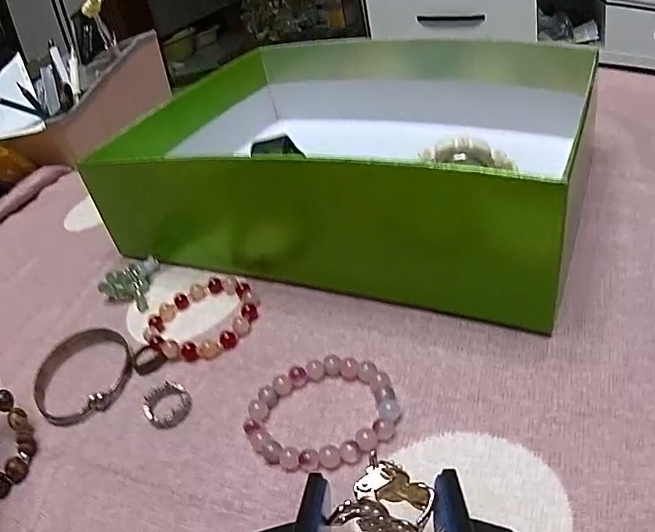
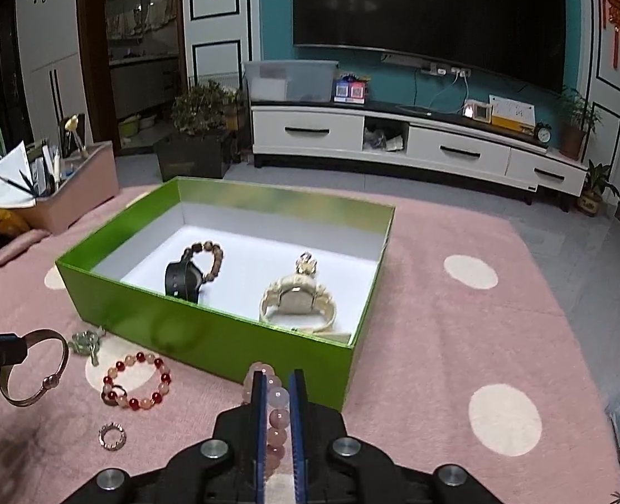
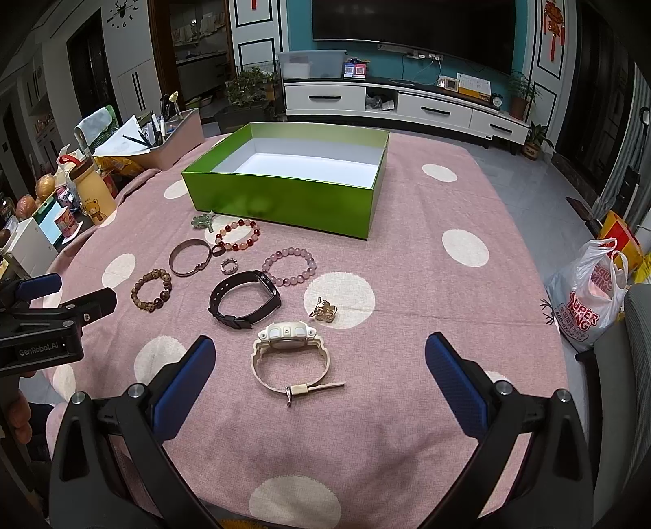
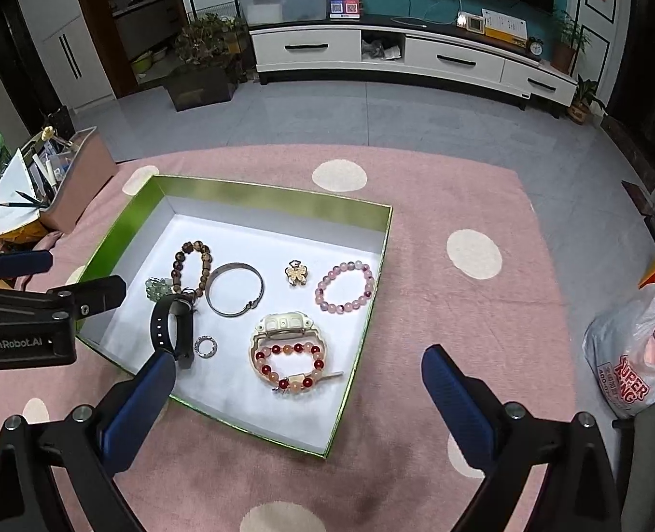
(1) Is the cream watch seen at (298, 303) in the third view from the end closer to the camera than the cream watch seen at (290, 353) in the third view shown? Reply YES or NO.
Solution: NO
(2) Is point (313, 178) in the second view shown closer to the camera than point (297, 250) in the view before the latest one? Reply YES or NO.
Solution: NO
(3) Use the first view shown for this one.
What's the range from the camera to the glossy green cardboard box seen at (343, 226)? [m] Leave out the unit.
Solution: 0.219
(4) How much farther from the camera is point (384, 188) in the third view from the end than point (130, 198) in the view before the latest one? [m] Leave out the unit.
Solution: 1.329
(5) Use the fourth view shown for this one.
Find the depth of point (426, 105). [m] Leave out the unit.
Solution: 1.342
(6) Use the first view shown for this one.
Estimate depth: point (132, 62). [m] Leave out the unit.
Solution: 0.542
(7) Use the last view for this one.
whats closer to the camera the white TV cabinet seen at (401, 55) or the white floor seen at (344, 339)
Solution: white floor
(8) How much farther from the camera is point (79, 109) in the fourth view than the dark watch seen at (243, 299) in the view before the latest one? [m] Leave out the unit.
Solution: 1.556
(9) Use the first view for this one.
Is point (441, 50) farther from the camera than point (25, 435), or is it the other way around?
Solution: point (441, 50)
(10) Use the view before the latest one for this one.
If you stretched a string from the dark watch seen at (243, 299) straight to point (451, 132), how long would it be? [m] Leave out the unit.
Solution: 2.056
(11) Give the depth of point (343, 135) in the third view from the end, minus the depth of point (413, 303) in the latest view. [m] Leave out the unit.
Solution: 1.481
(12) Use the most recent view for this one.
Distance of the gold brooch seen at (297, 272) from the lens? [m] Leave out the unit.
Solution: 0.288
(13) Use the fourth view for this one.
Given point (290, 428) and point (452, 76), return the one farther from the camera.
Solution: point (452, 76)
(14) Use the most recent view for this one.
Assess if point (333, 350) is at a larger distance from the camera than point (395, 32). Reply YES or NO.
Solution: NO
